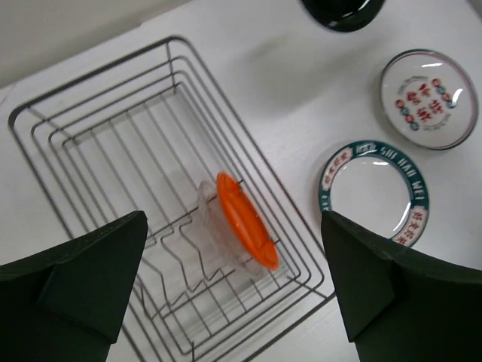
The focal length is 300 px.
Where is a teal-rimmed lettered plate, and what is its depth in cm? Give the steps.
Location: (372, 184)
Endpoints: (325, 165), (428, 208)
Apparent size = √((428 - 325)² + (208 - 165)²) = 112 px
True size ≈ 19.4 cm
Distance = focal length × true size / apparent size = 300 × 19.4 / 112 = 52.0 cm
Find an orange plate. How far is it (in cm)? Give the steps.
Location: (243, 218)
Endpoints: (217, 175), (274, 269)
Apparent size = √((274 - 217)² + (269 - 175)²) = 110 px
True size ≈ 13.9 cm
Distance = focal length × true size / apparent size = 300 × 13.9 / 110 = 37.9 cm
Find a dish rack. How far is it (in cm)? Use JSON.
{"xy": [126, 139], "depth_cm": 47.4}
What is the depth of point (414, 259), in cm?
8.6
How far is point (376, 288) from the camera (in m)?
0.093
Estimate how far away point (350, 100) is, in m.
0.539
